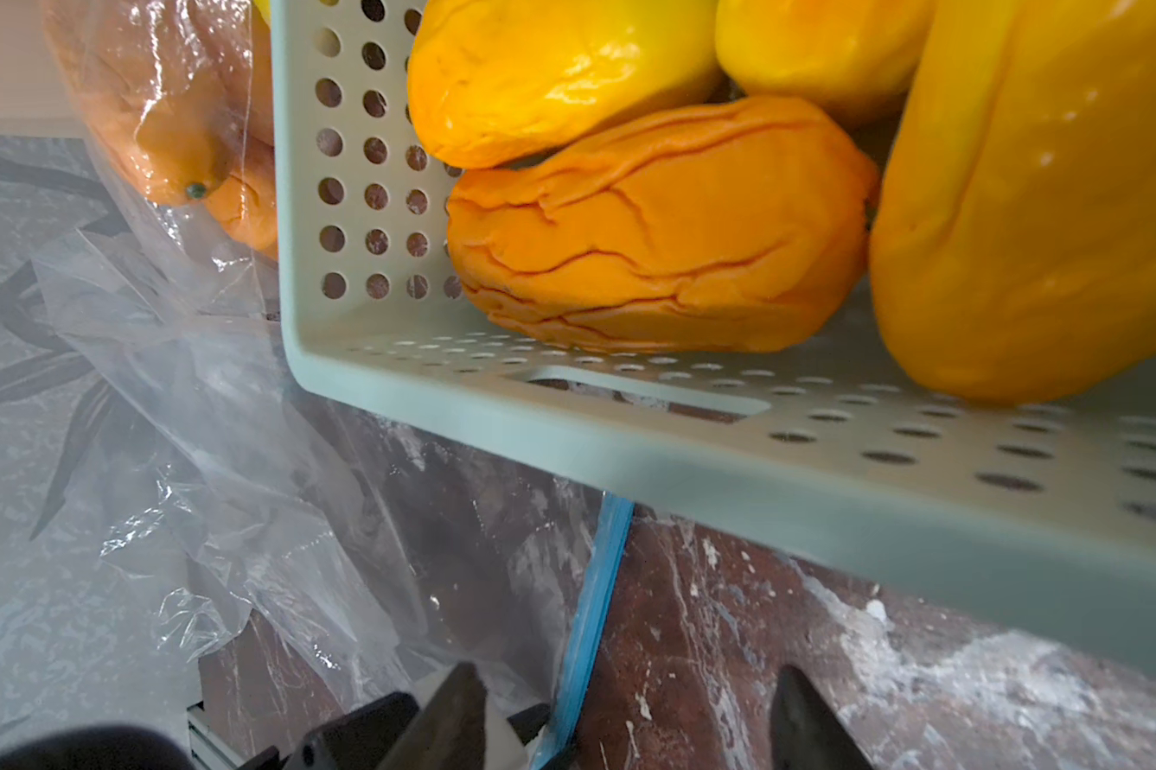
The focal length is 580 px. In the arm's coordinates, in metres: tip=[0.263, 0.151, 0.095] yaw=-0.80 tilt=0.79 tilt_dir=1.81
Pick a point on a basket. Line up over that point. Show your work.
Basket: at (797, 446)
Where the gripper would land: (834, 529)
Error right in the image ≈ 0.020 m, ignoring height (the point only appears left of the landing spot because of the viewpoint)
Error up in the image ≈ 0.038 m
Image right, in the arm's axes = (cos(yaw), sin(yaw)) = (cos(-0.80), sin(-0.80)) = (0.697, -0.717)
Image up, in the arm's axes = (-sin(yaw), cos(yaw)) = (0.717, 0.697)
Move = error right × image right + error up × image up = 0.020 × (0.697, -0.717) + 0.038 × (0.717, 0.697) = (0.041, 0.012) m
Goal = tip + move = (0.263, 0.151) + (0.041, 0.012) = (0.304, 0.163) m
Distance to move = √(0.041² + 0.012²) = 0.043 m
Lined up to begin with (within 0.02 m)? 0.043 ≥ 0.02, so no
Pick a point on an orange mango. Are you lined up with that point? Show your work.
Orange mango: at (663, 228)
Where the gripper would land: (834, 529)
Error right in the image ≈ -0.016 m
Error up in the image ≈ 0.073 m
Image right, in the arm's axes = (cos(yaw), sin(yaw)) = (cos(-0.80), sin(-0.80)) = (0.697, -0.717)
Image up, in the arm's axes = (-sin(yaw), cos(yaw)) = (0.717, 0.697)
Move = error right × image right + error up × image up = -0.016 × (0.697, -0.717) + 0.073 × (0.717, 0.697) = (0.041, 0.062) m
Goal = tip + move = (0.263, 0.151) + (0.041, 0.062) = (0.304, 0.213) m
Distance to move = √(0.041² + 0.062²) = 0.074 m
Lined up (within 0.02 m)? 0.074 ≥ 0.02, so no
